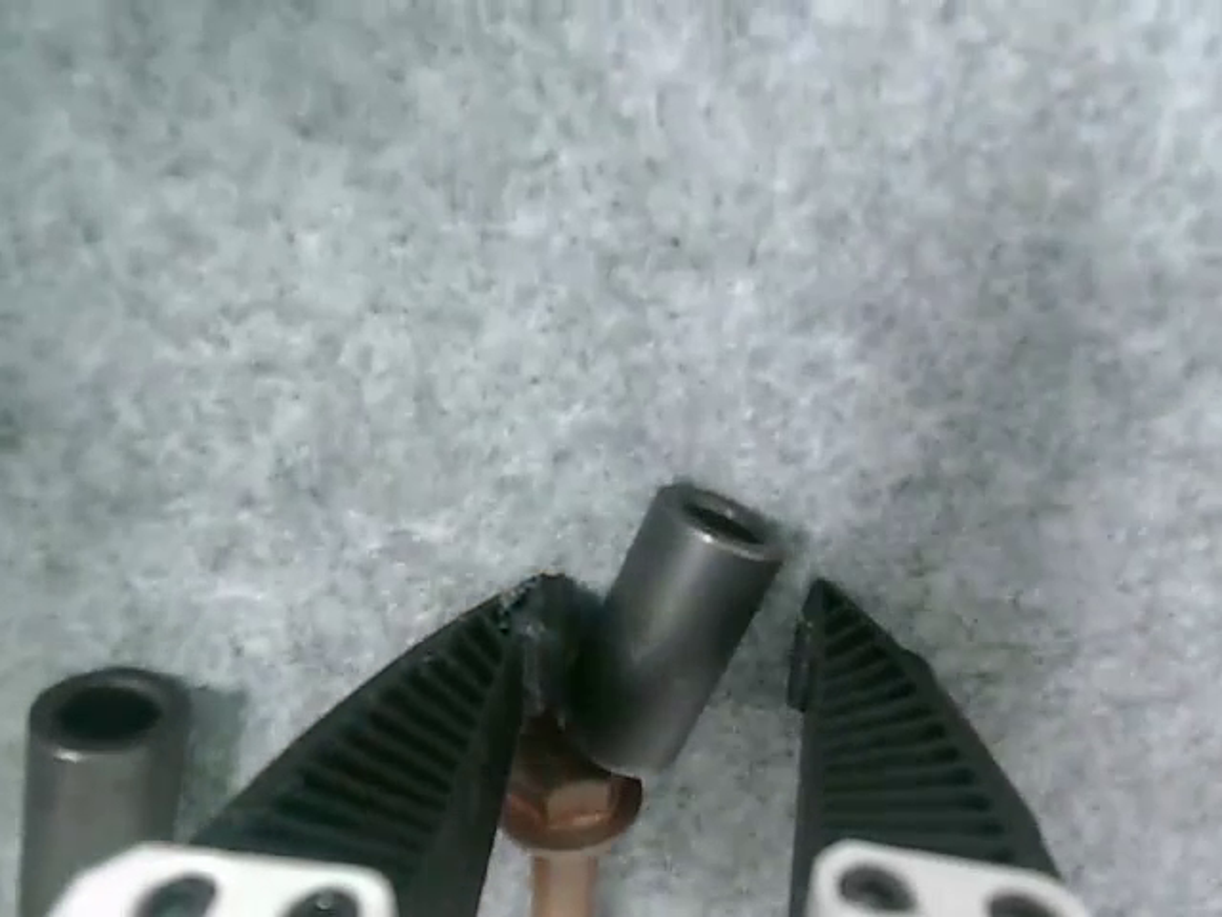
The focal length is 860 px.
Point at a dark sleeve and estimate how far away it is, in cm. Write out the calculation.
Pixel: (673, 640)
Endpoints: (600, 764), (734, 500)
Size in the image = √((734 - 600)² + (764 - 500)²) = 296 px
True size ≈ 3.8 cm
Distance from the camera = focal length × true size / size in the image = 860 × 3.8 / 296 = 11.0 cm
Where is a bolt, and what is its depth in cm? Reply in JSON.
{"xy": [568, 801], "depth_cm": 11.1}
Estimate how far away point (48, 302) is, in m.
0.100
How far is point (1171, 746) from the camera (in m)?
0.136
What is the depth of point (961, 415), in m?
0.114
